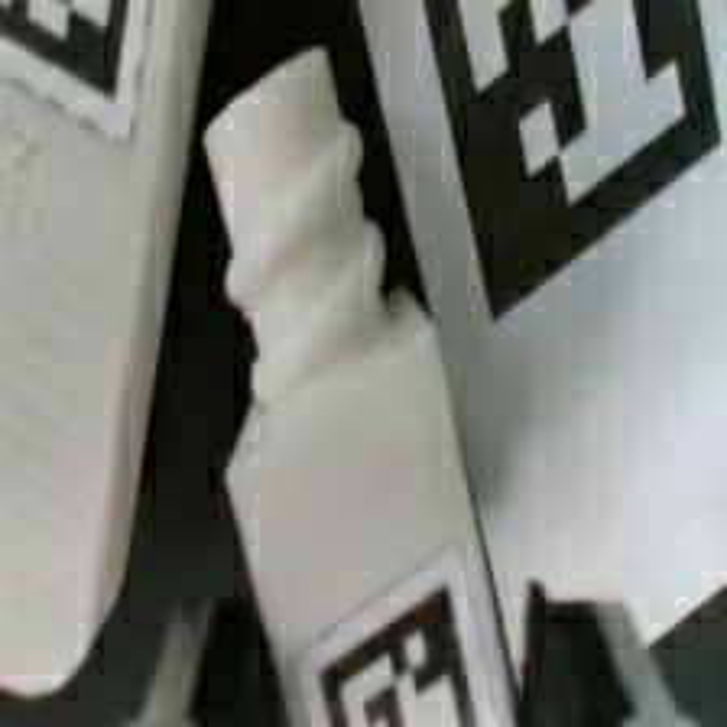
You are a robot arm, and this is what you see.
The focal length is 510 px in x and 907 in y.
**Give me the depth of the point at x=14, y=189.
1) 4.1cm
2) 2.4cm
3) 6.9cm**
3

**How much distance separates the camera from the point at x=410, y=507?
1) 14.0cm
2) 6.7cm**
2

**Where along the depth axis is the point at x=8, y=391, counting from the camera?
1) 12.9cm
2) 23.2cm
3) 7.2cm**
3

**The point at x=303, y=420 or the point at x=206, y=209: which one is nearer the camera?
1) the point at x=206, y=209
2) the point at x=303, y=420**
2

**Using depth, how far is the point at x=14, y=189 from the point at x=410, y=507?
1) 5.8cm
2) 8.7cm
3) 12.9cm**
1

